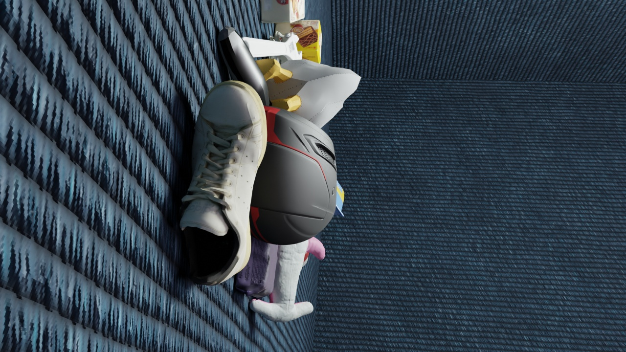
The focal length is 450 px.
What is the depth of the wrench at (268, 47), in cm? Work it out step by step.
Edges: (242, 37), (298, 40)
Physical size across the line of sight: about 10.4 cm
Size in the image = sqrt((298 - 242)^2 + (40 - 37)^2) = 56 px
Depth = focal length * physical size / size in the image = 450 * 10.4 / 56 = 83.6 cm
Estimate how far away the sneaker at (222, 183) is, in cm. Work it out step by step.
Edges: (238, 81), (207, 285)
Physical size across the line of sight: about 23.3 cm
Size in the image = sqrt((238 - 207)^2 + (285 - 81)^2) = 206 px
Depth = focal length * physical size / size in the image = 450 * 23.3 / 206 = 50.9 cm
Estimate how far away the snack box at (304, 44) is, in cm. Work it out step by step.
Edges: (274, 32), (321, 32)
Physical size across the line of sight: about 10.8 cm
Size in the image = 321 - 274 = 47 px
Depth = focal length * physical size / size in the image = 450 * 10.8 / 47 = 103.4 cm
